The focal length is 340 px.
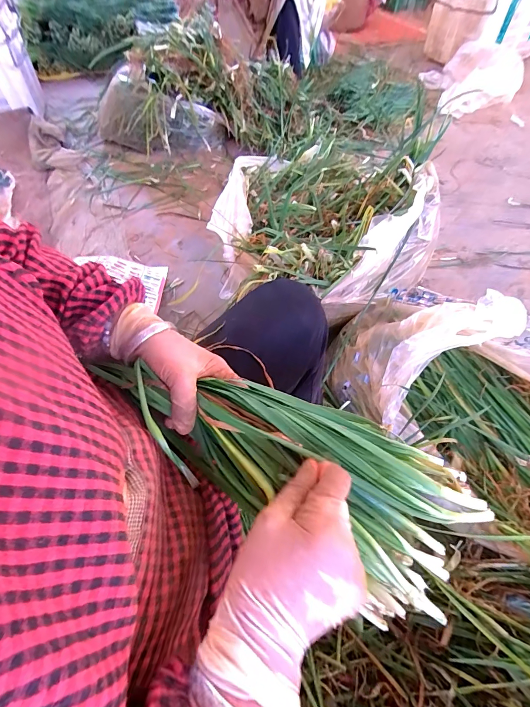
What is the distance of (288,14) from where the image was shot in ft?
6.167

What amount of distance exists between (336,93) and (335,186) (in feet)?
3.972

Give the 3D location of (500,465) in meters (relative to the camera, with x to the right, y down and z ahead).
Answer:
(0.450, 0.215, 0.656)

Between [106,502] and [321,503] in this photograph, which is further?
[321,503]

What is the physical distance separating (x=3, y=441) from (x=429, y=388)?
29.37 inches

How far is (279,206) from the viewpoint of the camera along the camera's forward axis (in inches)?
35.26

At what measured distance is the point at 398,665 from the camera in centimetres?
54.0

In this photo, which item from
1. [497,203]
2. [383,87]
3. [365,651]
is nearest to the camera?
[365,651]

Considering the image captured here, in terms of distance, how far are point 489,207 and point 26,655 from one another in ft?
5.418

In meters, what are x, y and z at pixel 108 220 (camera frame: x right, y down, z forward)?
(-0.631, -0.535, 1.381)

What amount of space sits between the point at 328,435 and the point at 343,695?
52.1 centimetres

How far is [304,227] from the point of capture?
2.775ft

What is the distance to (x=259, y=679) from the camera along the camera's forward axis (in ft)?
0.606

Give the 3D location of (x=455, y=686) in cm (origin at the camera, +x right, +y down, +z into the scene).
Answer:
(28.0, 49.0, 50.5)

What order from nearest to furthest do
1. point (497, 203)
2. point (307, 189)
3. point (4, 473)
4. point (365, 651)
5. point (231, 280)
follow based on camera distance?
point (4, 473) < point (365, 651) < point (231, 280) < point (307, 189) < point (497, 203)

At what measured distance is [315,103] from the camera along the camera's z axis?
1.718 metres

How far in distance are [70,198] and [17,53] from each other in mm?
910

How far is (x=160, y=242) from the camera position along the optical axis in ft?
4.310

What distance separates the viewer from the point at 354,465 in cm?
29.2

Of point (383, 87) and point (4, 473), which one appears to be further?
point (383, 87)

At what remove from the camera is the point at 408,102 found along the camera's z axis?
1.640 m

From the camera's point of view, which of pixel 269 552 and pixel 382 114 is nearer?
pixel 269 552

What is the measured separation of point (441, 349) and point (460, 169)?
129.1 cm
